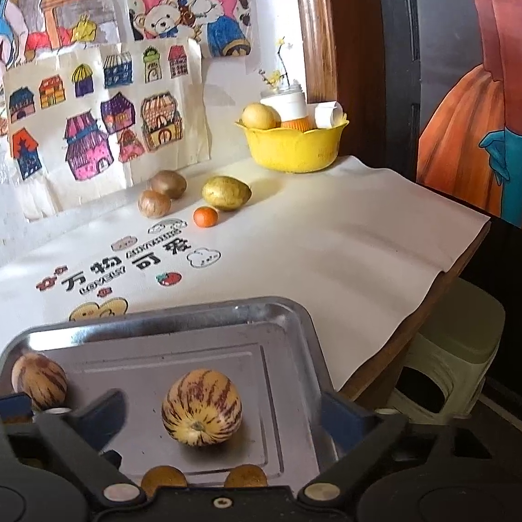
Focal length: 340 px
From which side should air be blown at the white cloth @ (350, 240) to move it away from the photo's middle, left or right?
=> left
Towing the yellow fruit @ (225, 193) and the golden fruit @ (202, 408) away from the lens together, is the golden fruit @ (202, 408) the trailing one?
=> yes
